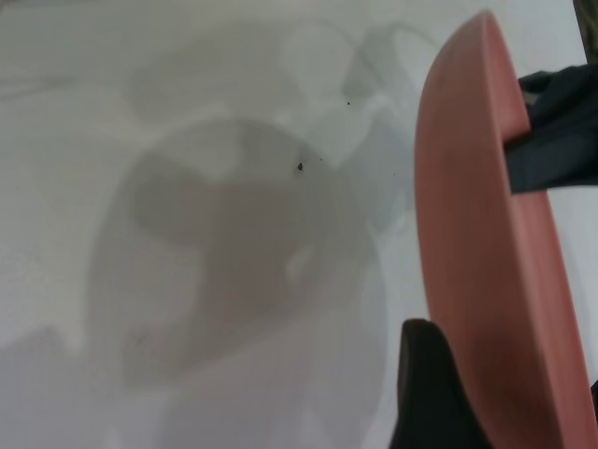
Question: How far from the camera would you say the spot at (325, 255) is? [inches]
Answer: 13.7 inches.

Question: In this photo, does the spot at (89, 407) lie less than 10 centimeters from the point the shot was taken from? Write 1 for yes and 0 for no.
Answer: 0

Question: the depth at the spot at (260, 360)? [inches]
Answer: 12.0 inches.

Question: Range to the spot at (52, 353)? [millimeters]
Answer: 235 millimeters.

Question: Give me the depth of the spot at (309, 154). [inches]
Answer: 13.8 inches.

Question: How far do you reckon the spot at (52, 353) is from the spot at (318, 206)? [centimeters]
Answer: 17.2 centimeters.

